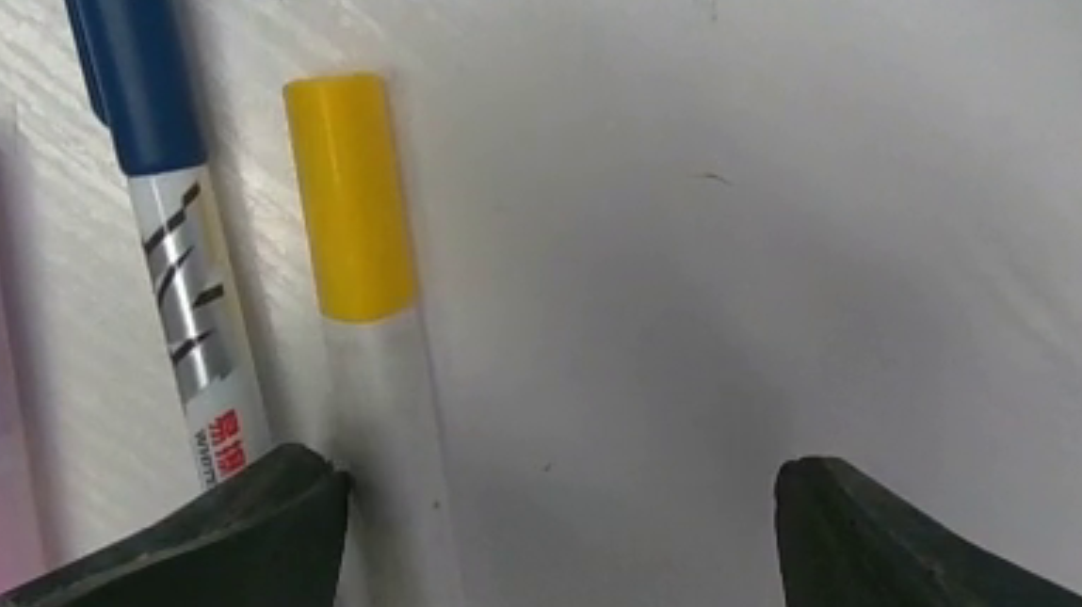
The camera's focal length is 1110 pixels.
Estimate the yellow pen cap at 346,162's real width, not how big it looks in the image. The yellow pen cap at 346,162 is roughly 13 mm across.
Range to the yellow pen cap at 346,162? The yellow pen cap at 346,162 is at a depth of 137 mm.
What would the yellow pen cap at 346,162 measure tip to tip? The real-world length of the yellow pen cap at 346,162 comes to approximately 30 mm.
